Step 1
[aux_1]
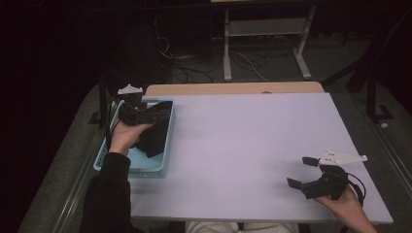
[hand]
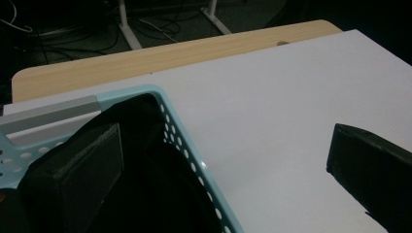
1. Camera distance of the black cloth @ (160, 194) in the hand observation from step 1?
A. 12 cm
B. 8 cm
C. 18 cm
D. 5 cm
C
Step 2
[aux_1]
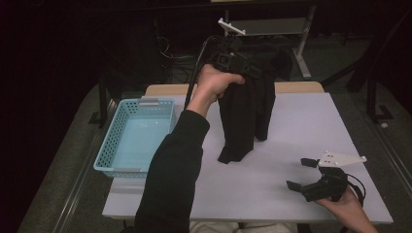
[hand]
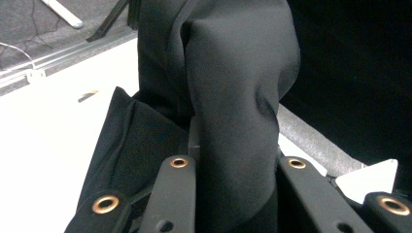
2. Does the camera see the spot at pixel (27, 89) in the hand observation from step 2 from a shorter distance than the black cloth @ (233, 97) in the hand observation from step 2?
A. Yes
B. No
B
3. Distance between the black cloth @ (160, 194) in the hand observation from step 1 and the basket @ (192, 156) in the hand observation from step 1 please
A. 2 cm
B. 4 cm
B
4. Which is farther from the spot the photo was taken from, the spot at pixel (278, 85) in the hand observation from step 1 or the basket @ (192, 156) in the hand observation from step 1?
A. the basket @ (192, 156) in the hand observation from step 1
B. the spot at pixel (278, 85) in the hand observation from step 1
B
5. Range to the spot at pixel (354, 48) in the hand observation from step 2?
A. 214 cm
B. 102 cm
B
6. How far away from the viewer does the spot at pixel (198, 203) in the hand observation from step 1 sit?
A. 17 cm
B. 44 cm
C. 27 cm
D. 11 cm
A
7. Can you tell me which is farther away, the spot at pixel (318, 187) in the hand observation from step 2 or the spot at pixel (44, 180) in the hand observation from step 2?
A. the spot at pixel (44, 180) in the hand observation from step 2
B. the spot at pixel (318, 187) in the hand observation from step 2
A
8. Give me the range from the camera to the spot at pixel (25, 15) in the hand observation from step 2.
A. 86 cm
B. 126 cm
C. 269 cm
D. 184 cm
B
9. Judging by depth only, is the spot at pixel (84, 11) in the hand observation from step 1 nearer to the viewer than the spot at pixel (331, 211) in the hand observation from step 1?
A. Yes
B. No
B
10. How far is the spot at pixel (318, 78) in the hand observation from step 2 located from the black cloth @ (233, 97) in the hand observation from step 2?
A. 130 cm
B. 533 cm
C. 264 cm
A
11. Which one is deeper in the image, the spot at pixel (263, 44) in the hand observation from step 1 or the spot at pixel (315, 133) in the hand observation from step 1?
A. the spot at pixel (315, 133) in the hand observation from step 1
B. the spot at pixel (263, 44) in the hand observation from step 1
B
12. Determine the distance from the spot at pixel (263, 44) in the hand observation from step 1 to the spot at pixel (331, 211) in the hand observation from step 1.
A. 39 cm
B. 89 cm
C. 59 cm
A
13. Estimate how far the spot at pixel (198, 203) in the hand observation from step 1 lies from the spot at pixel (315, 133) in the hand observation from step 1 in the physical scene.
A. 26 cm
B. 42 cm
A
